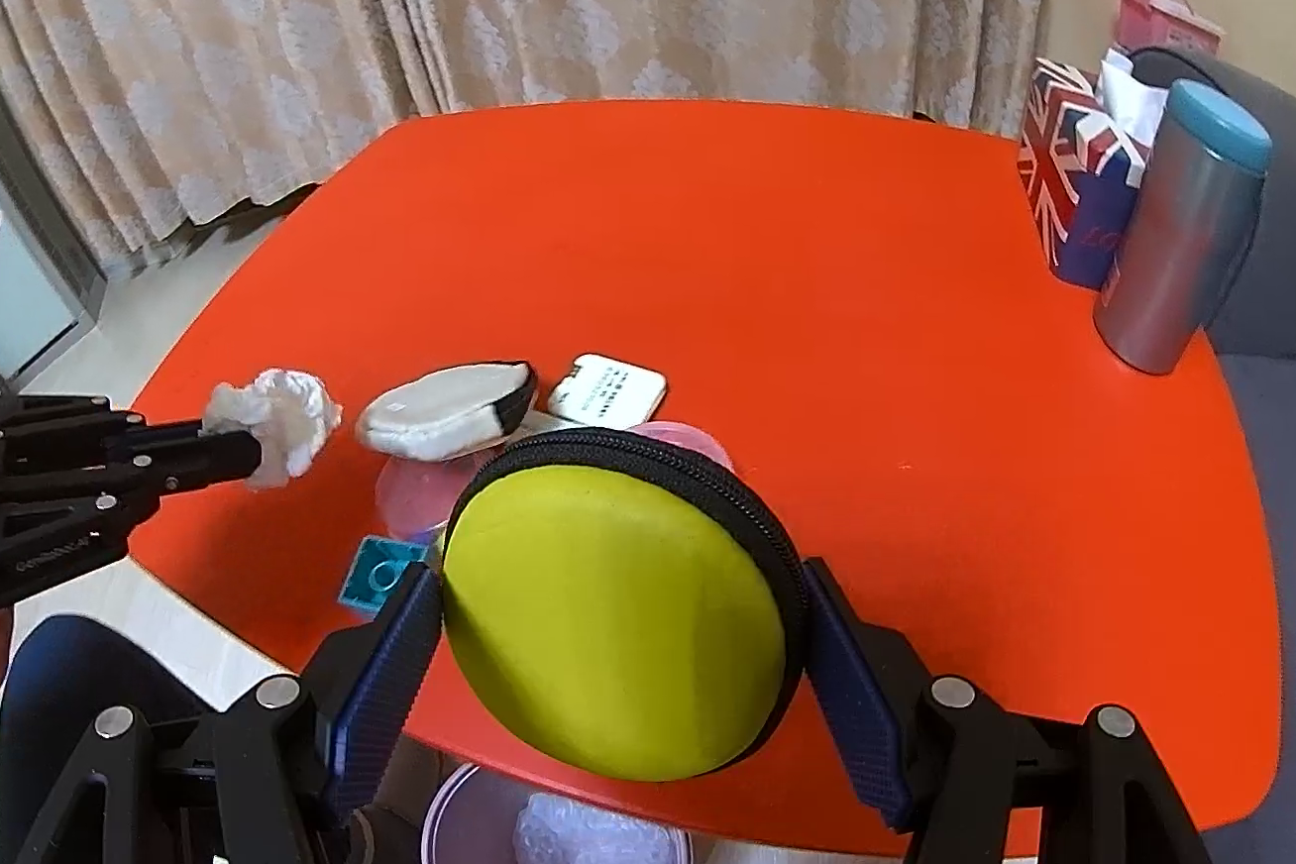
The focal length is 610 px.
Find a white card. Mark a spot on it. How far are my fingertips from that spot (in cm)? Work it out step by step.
Where the fingertips would meet: at (615, 586), depth ≈ 12.9 cm
White card: at (602, 390), depth ≈ 28.8 cm
Forward = object depth - fingertip depth = 28.8 - 12.9 = 15.9 cm
Right of the fingertips ≈ -0.5 cm
Down from the fingertips ≈ -4.9 cm
Straight-line distance = √(forward² + right² + down²) = √(15.9² + (-0.5)² + (-4.9)²) = 16.6 cm
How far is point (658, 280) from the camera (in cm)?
34.3
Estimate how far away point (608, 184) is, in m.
0.420
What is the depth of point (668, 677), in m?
0.100
